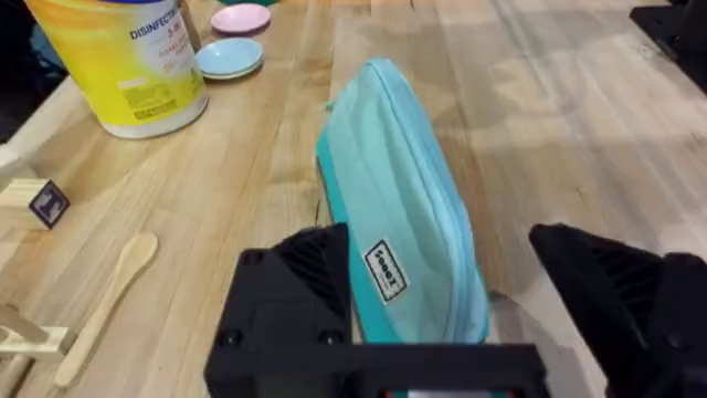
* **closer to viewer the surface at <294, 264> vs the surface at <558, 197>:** The surface at <294, 264>
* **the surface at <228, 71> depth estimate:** 44.4cm
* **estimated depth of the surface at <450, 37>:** 50.4cm
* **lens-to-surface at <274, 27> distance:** 54.3cm
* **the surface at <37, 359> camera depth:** 24.9cm
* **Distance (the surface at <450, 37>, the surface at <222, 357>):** 49.2cm
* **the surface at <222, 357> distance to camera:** 11.3cm
